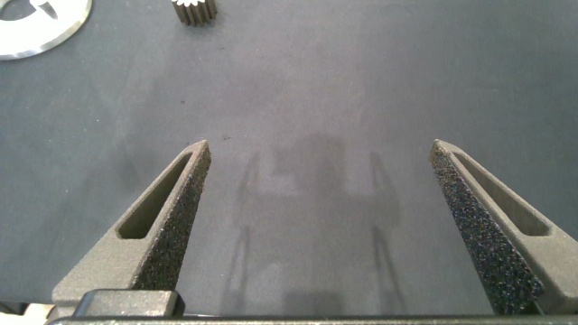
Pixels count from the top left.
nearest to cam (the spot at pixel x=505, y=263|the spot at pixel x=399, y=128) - The spot at pixel x=505, y=263
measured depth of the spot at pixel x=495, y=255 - 8.2 centimeters
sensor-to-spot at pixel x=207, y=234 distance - 22.2 centimeters
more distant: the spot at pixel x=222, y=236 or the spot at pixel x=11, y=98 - The spot at pixel x=11, y=98
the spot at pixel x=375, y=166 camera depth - 24.2 centimeters
